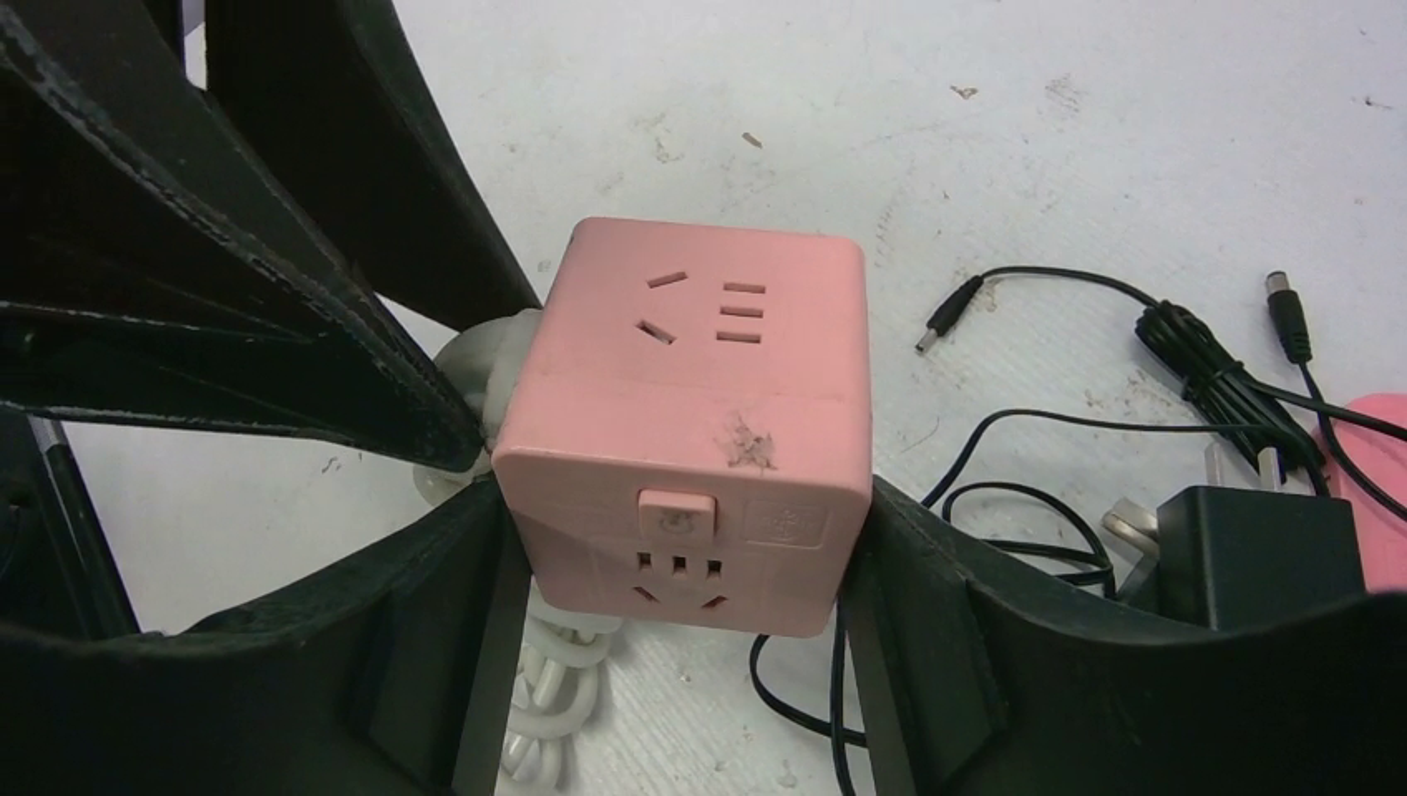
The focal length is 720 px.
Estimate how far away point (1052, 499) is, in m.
0.234
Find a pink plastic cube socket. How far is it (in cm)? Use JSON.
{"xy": [681, 455], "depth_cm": 10.7}
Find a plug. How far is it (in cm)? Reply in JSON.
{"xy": [1258, 546], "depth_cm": 16.7}
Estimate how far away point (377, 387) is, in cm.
13.0
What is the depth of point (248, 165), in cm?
10.5
